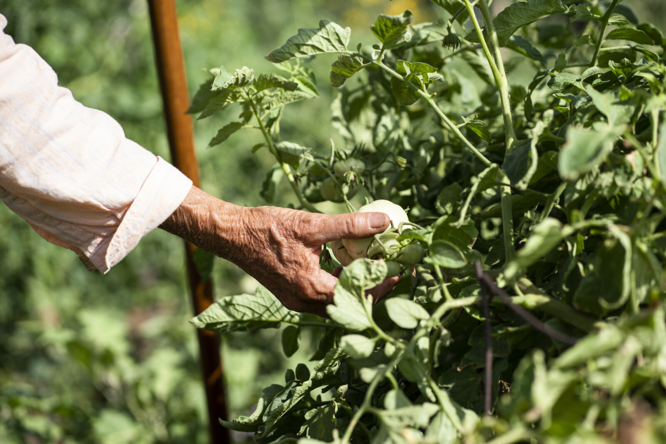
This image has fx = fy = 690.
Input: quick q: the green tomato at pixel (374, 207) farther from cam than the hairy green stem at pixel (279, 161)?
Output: No
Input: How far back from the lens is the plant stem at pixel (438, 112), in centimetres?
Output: Around 58.5 centimetres.
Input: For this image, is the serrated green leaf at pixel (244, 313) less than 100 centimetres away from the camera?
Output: Yes
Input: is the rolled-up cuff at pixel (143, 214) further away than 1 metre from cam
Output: No
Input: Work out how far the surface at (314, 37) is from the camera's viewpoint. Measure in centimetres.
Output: It's 58.9 centimetres away.
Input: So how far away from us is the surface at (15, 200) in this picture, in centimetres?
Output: Looks like 67.3 centimetres.
